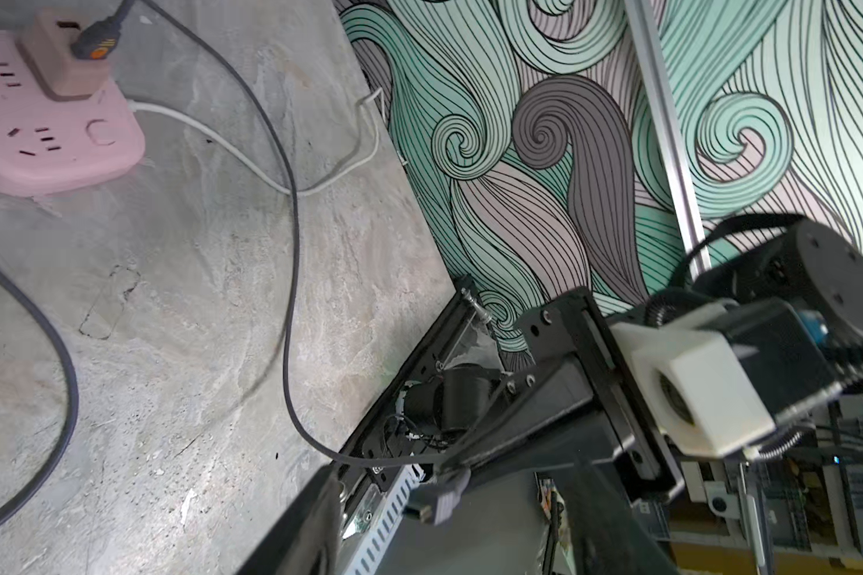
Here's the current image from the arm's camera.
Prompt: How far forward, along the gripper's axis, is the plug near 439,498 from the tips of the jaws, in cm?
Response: Approximately 3.7 cm

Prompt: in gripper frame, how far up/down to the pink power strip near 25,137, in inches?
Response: 1.4 in up

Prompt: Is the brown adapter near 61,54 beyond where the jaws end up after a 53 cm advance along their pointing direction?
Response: No

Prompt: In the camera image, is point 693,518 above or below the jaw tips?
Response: Below

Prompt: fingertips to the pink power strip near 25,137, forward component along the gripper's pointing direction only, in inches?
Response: Approximately 7.9 in

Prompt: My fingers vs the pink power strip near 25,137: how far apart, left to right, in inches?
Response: 11.2 in to the left

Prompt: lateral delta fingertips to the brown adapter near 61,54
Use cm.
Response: 25.1 cm to the left

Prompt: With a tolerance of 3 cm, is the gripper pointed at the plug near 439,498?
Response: No

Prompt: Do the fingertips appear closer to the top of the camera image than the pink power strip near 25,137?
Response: No

